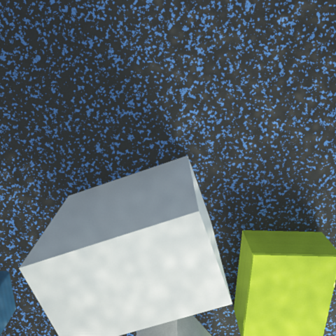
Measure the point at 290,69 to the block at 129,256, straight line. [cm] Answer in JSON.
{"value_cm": 13.3}
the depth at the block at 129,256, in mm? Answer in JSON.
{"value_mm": 138}
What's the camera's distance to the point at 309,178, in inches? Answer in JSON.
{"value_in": 8.1}
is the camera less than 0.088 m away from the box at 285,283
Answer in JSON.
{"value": false}
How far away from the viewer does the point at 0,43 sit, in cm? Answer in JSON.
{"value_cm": 18.1}
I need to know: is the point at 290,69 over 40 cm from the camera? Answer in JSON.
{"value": false}
